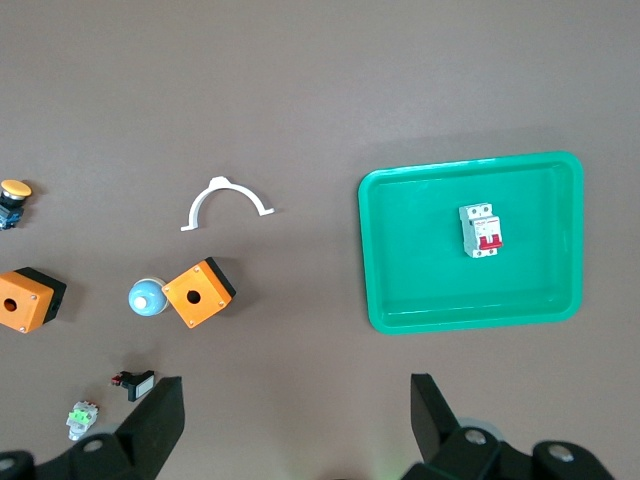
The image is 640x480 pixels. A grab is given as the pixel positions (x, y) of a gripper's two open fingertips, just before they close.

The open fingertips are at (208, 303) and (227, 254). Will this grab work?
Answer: No

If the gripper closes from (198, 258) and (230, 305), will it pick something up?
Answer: Yes

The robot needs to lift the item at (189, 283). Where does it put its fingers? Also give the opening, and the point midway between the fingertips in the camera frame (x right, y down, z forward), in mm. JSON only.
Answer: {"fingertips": [[188, 266], [220, 312]], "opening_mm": 90, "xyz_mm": [-188, 76, 614]}

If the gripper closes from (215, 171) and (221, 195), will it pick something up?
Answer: Yes

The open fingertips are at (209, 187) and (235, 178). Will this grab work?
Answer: No

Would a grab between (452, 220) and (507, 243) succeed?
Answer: Yes

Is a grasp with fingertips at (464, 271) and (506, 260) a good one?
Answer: No

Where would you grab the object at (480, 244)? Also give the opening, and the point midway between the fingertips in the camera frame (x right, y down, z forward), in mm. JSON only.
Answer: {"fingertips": [[453, 234], [507, 224]], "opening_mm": 78, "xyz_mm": [232, -18, 568]}

